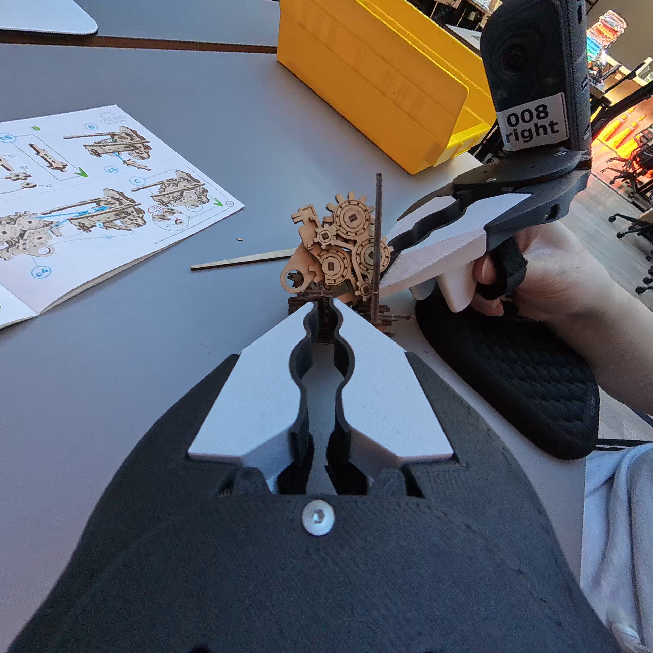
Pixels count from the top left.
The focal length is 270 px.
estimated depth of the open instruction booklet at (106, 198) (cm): 18.6
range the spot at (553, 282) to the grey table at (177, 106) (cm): 36.2
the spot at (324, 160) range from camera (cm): 31.2
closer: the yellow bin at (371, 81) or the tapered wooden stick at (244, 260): tapered wooden stick
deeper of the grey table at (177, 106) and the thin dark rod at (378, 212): grey table
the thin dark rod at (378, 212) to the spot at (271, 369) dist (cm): 10.0
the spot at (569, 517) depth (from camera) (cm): 19.4
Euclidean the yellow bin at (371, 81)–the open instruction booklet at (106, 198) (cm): 32.6
